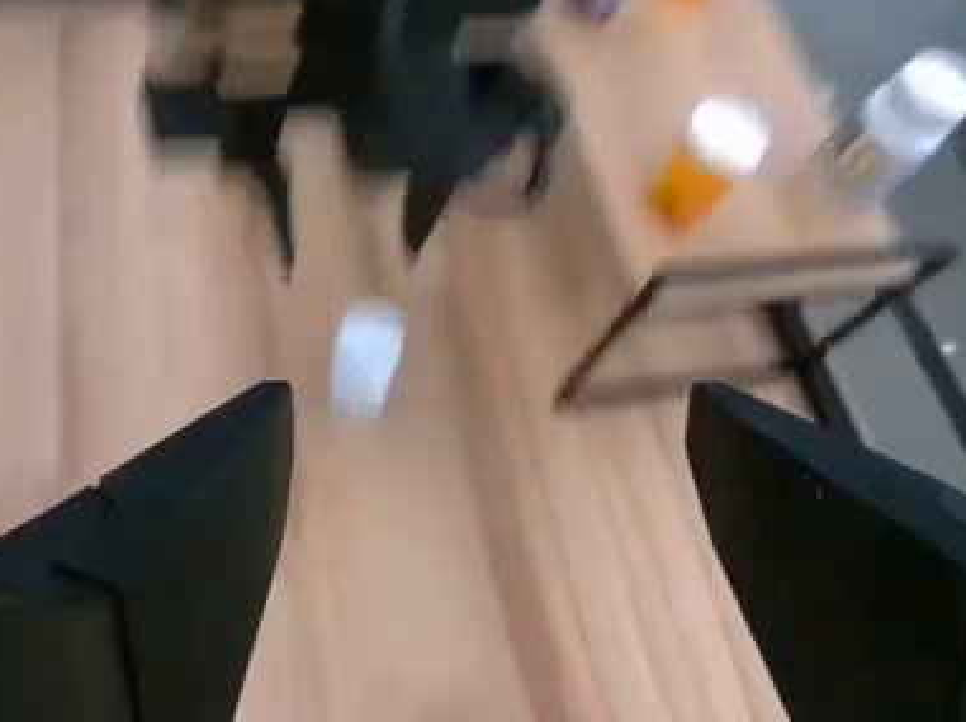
**To put a marker next to the orange bottle at [718, 155] on the side farthest from the white bottle at [888, 140], should it go on the right or left of the orange bottle at [718, 155] in the photo?**
left

**To tow the orange bottle at [718, 155] toward the nearer side edge of the picture, do you pull it left?**
no

**With columns numbered from the left edge, is the column shift that would bring the white bottle at [888, 140] to the centre positive or negative?**
negative

